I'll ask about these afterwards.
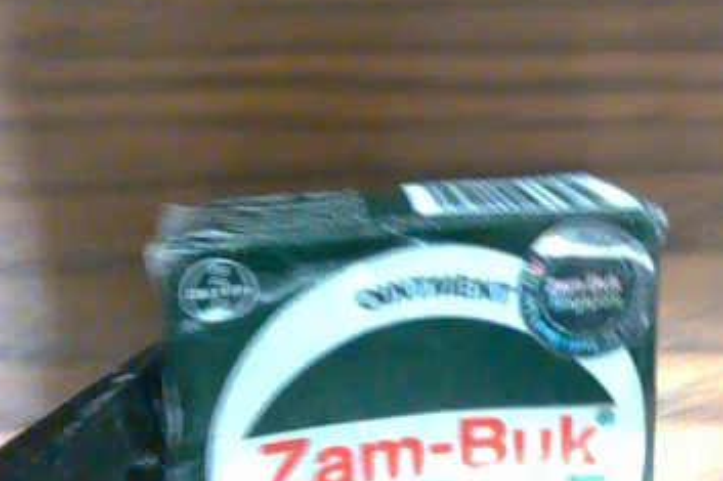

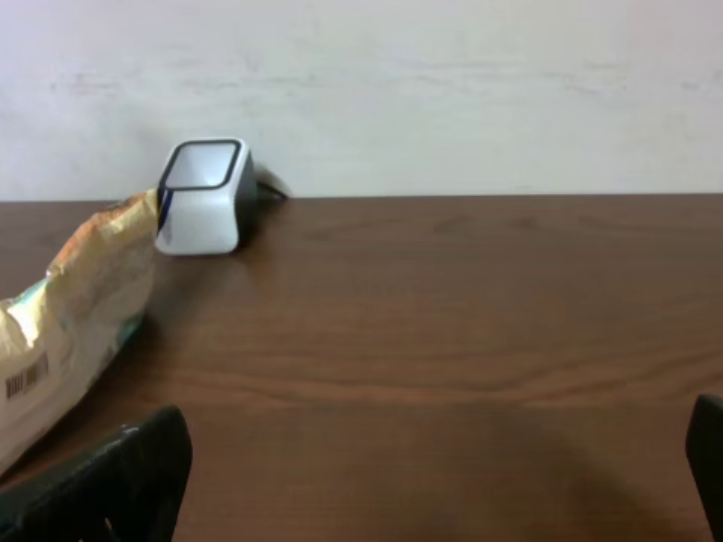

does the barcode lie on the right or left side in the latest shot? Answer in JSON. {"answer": "left"}
